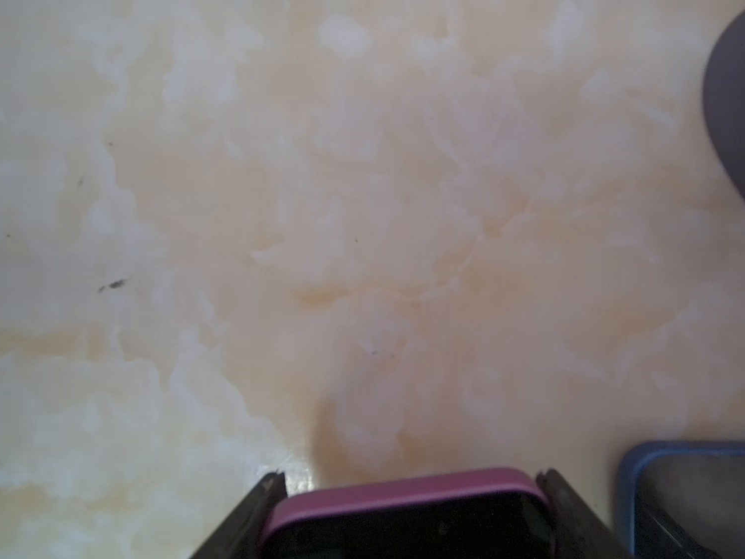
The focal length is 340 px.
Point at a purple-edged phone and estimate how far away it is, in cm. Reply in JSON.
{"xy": [405, 541], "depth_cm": 7.5}
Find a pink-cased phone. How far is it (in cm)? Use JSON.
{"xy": [431, 489], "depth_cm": 7.6}
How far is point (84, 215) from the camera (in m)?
0.12
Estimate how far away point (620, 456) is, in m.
0.11
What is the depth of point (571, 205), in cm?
11.3
